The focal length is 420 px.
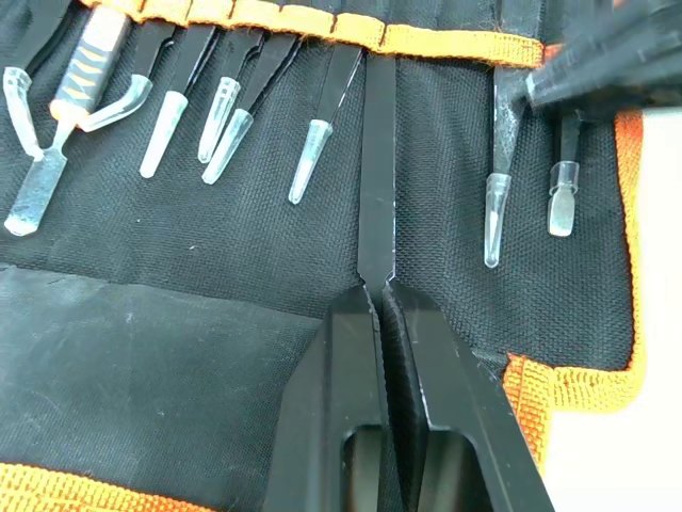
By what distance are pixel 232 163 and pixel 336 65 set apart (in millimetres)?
42

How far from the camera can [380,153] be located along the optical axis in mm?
114

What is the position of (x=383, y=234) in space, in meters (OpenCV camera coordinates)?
(0.011, -0.005, 0.105)

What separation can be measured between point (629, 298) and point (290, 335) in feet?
0.265

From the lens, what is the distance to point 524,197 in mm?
109

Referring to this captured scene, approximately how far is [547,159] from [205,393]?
0.104 m

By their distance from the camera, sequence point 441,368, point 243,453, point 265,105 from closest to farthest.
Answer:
point 441,368 < point 243,453 < point 265,105

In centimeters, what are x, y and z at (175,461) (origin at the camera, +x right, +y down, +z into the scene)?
(-3.4, 4.3, 8.7)

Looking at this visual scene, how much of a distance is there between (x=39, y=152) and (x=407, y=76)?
104 mm

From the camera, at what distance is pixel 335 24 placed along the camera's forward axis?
0.124m

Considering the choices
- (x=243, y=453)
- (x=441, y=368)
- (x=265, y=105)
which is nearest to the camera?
(x=441, y=368)

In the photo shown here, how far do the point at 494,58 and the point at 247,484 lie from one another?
0.125m

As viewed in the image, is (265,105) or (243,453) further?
(265,105)

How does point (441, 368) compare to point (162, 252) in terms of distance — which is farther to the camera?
point (162, 252)

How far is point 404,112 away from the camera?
0.387 ft

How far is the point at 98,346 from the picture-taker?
0.097 metres

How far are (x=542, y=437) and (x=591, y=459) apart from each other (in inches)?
0.44

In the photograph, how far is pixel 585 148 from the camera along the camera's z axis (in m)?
0.112

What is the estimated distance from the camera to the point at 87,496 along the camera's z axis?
0.274ft

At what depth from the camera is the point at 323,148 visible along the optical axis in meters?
0.114

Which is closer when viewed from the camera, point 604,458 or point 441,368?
point 441,368

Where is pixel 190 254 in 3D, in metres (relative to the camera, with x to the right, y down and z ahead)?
(-0.038, 0.000, 0.106)

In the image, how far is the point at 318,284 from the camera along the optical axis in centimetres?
10.2
